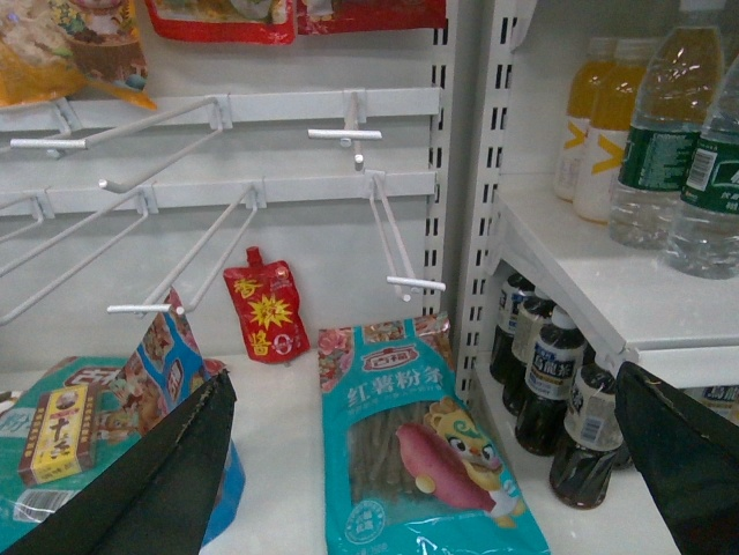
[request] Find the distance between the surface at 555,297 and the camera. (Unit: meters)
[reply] Maybe 0.443 m.
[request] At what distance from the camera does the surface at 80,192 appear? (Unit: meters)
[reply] I'd say 0.546 m.
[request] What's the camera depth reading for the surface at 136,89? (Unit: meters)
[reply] 0.475 m from the camera.
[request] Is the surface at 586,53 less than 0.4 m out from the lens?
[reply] No.
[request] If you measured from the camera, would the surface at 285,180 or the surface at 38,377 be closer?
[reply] the surface at 285,180
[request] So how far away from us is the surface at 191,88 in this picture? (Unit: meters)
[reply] 0.516 m from the camera.
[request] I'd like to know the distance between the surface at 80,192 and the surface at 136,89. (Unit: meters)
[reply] Around 0.155 m.
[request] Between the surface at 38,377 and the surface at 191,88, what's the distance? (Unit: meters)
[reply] It's about 0.478 m.
